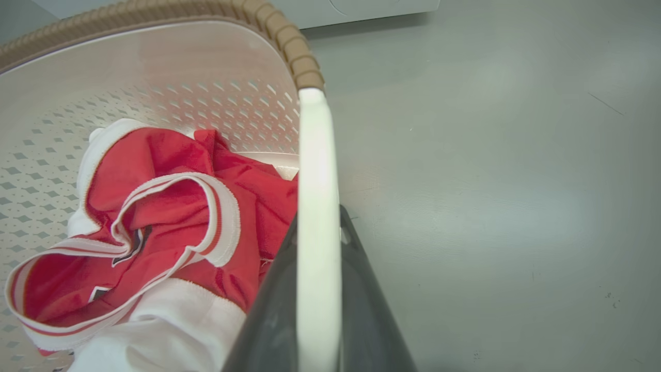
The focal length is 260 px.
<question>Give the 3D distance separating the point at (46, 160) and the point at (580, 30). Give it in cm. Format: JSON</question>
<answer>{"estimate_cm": 62.9}</answer>
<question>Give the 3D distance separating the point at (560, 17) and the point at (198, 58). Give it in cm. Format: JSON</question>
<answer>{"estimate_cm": 48.2}</answer>
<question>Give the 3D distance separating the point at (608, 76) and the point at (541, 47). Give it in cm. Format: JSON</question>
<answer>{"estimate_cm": 9.3}</answer>
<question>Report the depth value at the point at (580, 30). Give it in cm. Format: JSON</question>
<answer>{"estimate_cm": 33.2}</answer>
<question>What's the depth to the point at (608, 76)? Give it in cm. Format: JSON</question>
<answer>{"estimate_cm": 31.7}</answer>
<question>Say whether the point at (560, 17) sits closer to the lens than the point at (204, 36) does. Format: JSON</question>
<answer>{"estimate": false}</answer>
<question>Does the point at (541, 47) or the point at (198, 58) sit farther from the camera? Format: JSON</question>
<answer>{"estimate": "point at (541, 47)"}</answer>
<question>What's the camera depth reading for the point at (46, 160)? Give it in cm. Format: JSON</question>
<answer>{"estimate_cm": 19.5}</answer>
